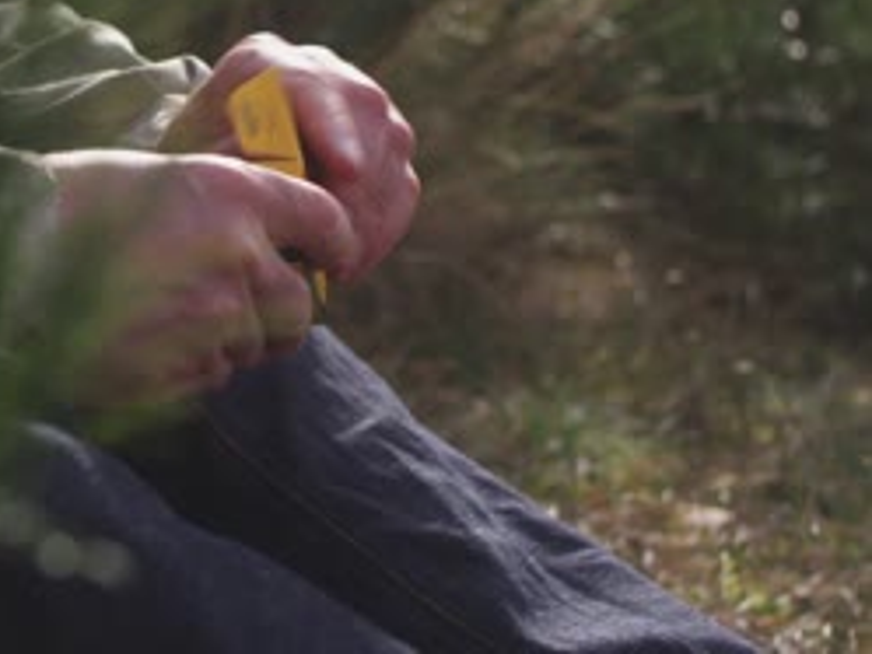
how long the yellow object in hand in real life
0.10 m
will need to grip the yellow object in hand, how wide is it
0.02 m
Give the depth of the yellow object in hand relative to the camera.
1.73 m
